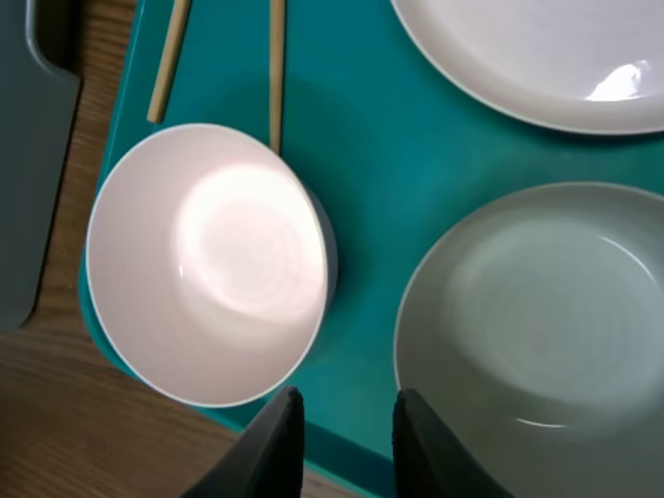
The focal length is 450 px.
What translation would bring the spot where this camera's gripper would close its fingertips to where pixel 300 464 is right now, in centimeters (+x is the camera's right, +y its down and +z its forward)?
(-0.9, 1.1, 0.1)

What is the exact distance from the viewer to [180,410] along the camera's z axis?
0.861 feet

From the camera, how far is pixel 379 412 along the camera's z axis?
8.64 inches

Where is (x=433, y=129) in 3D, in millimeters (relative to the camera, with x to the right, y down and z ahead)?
(46, -54, 200)

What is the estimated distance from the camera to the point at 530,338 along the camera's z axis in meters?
0.183

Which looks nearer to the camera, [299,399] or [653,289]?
[299,399]

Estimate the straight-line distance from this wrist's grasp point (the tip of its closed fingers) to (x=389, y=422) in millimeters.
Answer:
135

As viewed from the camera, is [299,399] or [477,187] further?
[477,187]

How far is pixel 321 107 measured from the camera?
0.711 ft

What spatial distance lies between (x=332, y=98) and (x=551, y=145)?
10.1 centimetres

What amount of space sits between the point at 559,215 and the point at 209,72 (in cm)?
18.3

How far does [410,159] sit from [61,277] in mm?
227

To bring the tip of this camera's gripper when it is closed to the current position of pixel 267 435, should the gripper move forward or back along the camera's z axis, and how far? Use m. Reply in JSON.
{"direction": "back", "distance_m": 0.024}

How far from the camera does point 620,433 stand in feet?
0.553

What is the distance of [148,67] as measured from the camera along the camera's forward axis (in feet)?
0.786

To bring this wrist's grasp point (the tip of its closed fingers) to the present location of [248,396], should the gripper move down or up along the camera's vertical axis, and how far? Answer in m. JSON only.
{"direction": "down", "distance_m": 0.026}

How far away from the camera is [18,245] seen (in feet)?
0.888

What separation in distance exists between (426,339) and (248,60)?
16.2cm

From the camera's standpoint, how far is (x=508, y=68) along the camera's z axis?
17.9 cm

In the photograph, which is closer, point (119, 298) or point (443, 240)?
point (443, 240)

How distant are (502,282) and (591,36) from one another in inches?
4.03

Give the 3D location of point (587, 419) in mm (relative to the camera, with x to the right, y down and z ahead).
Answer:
(102, 68, 175)

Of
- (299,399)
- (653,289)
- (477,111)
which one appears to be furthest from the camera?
(477,111)

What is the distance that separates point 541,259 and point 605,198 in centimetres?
3.7

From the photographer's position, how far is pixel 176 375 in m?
0.207

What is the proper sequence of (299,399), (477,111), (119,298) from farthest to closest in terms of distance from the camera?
(119,298)
(477,111)
(299,399)

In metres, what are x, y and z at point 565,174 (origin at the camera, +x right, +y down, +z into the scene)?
(0.098, -0.031, 0.184)
